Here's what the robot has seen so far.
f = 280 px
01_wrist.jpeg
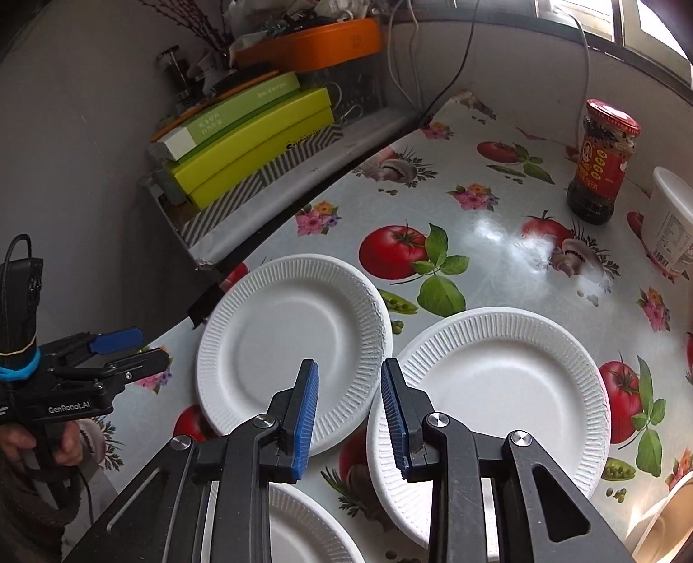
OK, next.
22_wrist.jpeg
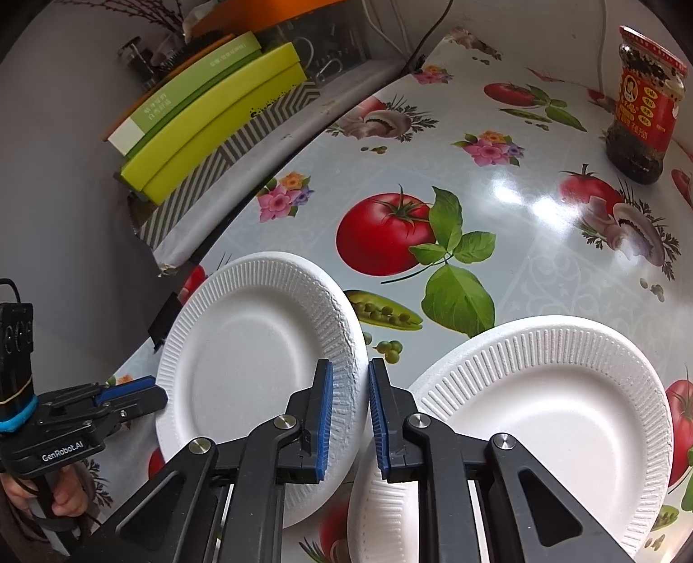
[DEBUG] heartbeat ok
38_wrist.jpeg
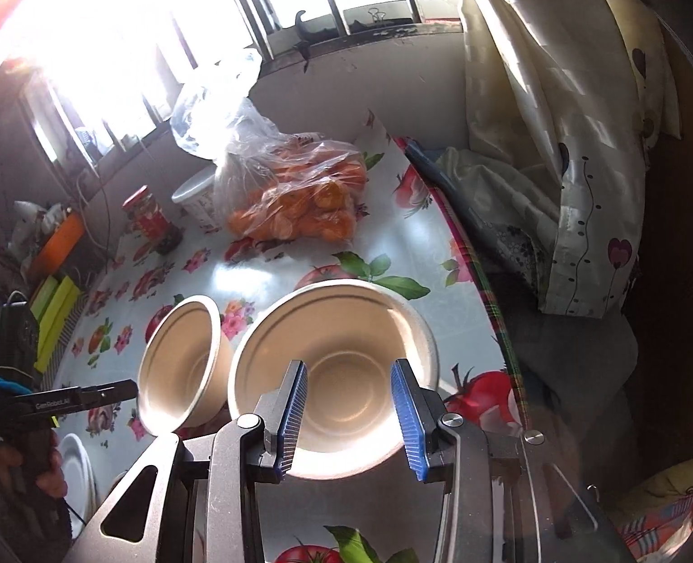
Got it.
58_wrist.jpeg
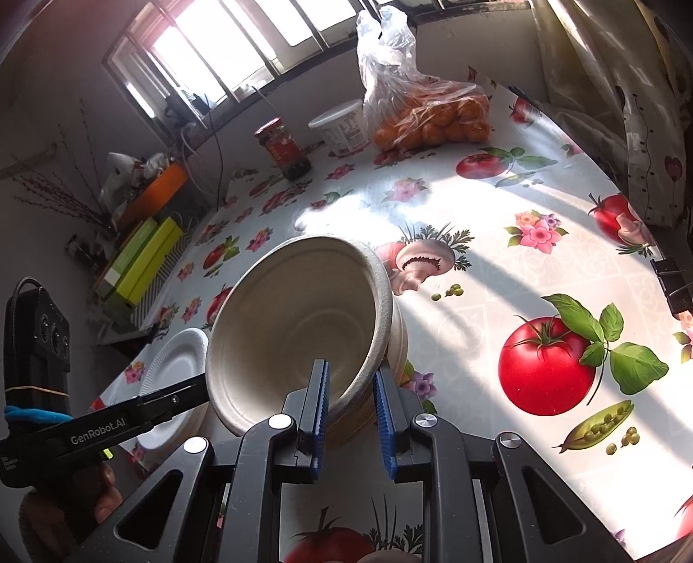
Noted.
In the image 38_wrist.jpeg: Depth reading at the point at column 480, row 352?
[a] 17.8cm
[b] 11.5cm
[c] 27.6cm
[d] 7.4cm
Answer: [a]
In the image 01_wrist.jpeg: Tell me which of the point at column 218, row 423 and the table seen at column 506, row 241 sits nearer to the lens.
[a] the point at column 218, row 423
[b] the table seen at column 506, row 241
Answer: [a]
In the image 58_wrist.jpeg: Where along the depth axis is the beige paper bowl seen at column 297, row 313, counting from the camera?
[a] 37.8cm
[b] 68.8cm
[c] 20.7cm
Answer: [c]
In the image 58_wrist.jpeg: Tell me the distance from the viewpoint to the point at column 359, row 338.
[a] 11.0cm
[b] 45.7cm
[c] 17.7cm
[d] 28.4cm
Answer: [c]
